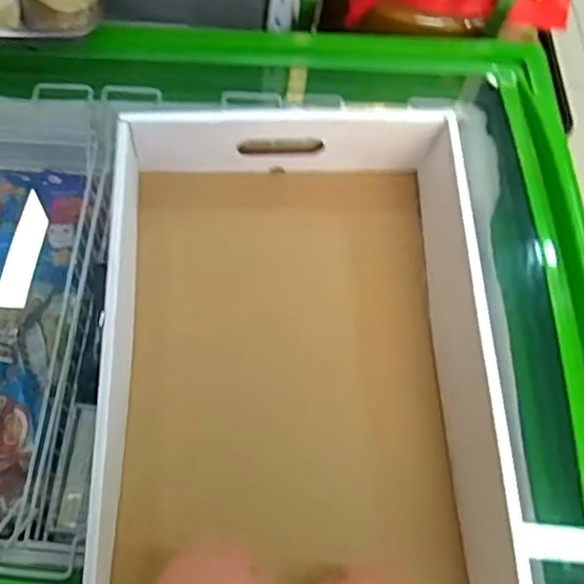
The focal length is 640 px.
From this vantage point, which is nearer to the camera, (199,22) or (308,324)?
(308,324)

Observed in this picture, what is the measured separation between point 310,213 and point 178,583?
419 mm

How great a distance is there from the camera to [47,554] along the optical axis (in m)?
0.71

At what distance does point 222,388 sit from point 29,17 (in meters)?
0.67

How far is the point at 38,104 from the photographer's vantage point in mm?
905

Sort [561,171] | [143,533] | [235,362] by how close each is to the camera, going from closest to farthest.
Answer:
[143,533]
[235,362]
[561,171]

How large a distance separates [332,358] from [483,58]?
0.53 m

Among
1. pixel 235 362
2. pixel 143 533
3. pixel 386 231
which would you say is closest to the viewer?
pixel 143 533

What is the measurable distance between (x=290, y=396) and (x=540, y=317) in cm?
30.3

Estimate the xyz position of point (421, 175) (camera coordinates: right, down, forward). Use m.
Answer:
(0.142, -0.133, 0.757)

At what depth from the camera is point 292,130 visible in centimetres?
70.6

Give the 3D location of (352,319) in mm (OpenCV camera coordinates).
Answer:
(62, 29, 714)

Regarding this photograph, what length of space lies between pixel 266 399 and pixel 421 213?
274 millimetres

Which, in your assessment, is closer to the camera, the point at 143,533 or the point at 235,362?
the point at 143,533

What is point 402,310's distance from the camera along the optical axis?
0.72m

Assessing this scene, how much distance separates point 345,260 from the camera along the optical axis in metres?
0.73

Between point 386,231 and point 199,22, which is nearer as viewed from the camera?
point 386,231

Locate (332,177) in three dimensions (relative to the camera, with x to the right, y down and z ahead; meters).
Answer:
(0.045, -0.136, 0.770)

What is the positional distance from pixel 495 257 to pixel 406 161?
21.8 cm

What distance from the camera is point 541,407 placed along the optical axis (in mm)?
770

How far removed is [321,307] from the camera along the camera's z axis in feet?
2.35

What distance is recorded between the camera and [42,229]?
8.990 ft

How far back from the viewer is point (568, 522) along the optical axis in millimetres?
718
